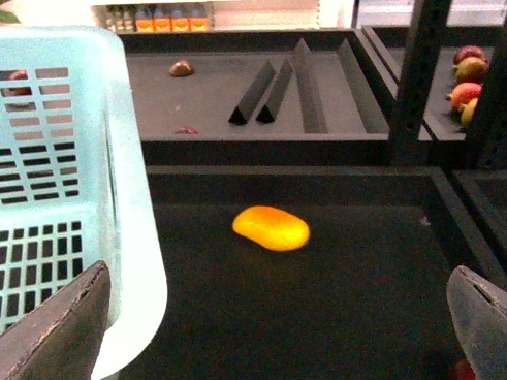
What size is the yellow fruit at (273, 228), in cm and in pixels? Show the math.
Real size ≈ 11.0 cm
Edges: (242, 213), (305, 244)
Size in pixels = √((305 - 242)² + (244 - 213)²) = 70 px
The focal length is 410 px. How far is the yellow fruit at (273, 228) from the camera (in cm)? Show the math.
Depth = focal length × real size / size in pixels = 410 × 11.0 / 70 = 64.4 cm
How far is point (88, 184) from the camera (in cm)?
42.4
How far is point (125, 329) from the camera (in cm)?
16.3
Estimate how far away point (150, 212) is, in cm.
21.5
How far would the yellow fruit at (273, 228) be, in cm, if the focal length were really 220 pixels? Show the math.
Depth = focal length × real size / size in pixels = 220 × 11.0 / 70 = 34.6 cm
